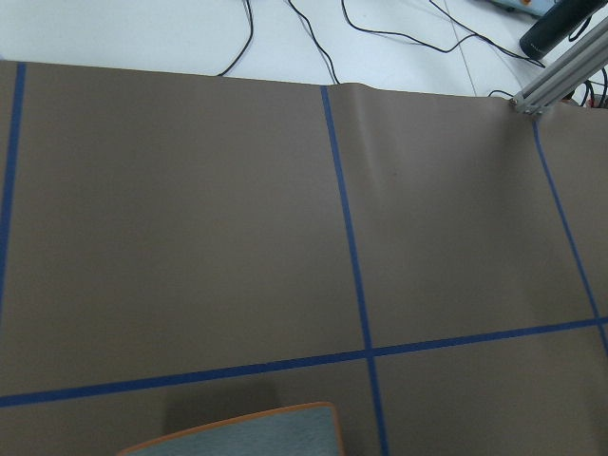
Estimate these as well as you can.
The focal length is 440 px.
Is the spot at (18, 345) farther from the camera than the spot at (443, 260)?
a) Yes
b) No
b) No
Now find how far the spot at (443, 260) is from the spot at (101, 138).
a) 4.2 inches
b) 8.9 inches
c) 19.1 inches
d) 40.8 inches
c) 19.1 inches
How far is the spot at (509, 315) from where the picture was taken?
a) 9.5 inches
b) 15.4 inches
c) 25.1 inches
c) 25.1 inches
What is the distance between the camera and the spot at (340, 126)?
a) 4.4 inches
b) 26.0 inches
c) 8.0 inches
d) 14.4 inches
b) 26.0 inches
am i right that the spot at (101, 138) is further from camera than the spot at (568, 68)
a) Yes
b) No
b) No
